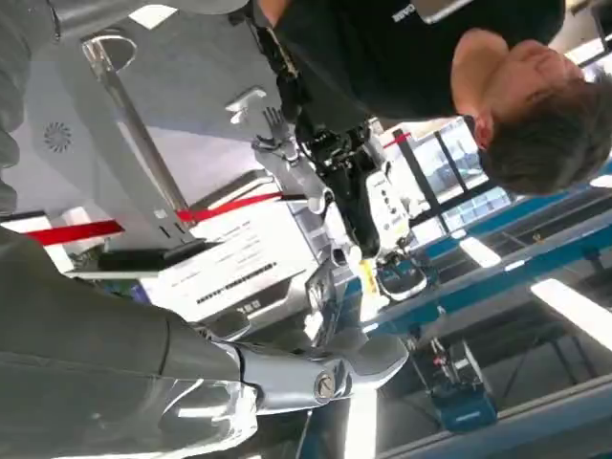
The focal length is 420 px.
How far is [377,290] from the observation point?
2491 mm

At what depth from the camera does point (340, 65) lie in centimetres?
83.4

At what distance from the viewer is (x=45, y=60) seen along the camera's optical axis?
4.358ft

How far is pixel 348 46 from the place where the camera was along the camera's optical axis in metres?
0.823

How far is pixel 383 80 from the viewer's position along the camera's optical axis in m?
0.838

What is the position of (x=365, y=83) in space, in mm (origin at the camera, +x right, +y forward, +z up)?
(119, 836, 294)

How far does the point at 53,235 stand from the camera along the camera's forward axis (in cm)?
114.9

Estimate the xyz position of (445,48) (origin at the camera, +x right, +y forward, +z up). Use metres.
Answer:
(0.275, 0.826, 0.360)

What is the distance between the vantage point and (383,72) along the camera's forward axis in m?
0.835

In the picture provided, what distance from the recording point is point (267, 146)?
2.169 meters

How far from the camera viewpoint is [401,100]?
2.809 ft

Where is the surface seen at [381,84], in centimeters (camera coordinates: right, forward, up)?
(15.1, 83.9, 29.2)
